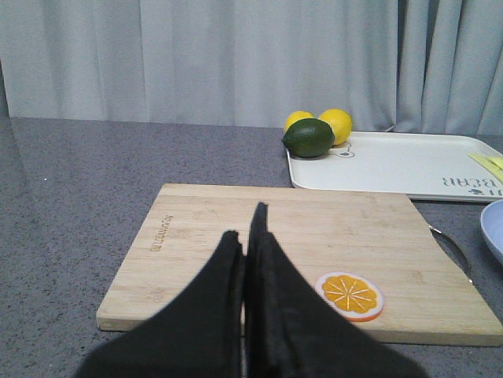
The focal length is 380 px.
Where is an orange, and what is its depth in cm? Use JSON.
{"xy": [351, 294], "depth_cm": 33.7}
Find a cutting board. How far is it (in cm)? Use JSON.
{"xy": [371, 235], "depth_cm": 43.1}
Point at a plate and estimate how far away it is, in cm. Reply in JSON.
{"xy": [491, 216], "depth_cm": 46.6}
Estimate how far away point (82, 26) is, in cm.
75.6
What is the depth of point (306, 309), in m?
0.076
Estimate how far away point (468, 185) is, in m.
0.594
